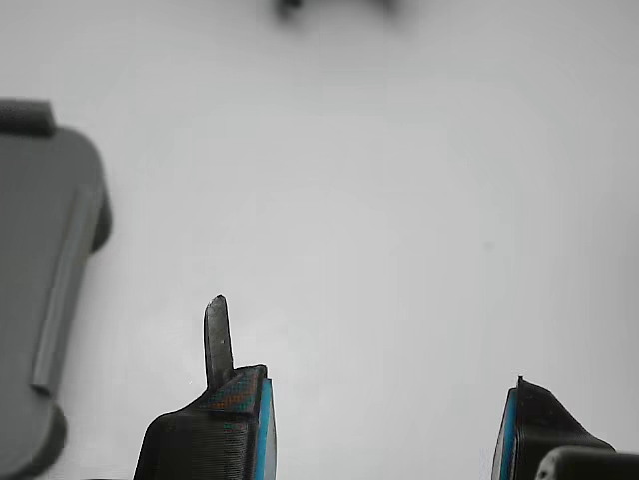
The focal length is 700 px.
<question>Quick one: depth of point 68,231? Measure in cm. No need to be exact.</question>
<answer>Roughly 27 cm.</answer>
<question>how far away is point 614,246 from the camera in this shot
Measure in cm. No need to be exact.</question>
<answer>Roughly 41 cm.</answer>
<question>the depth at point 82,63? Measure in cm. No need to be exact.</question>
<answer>Roughly 37 cm.</answer>
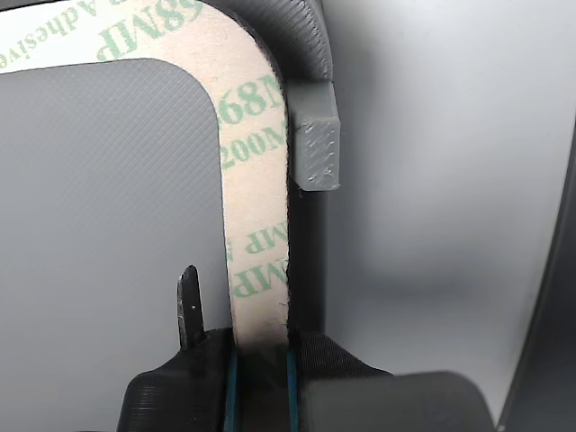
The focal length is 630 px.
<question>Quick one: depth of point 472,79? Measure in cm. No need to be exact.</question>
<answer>Roughly 16 cm.</answer>
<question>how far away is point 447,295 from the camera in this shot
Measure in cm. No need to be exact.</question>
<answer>Roughly 20 cm.</answer>
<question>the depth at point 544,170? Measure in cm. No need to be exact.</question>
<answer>Roughly 17 cm.</answer>
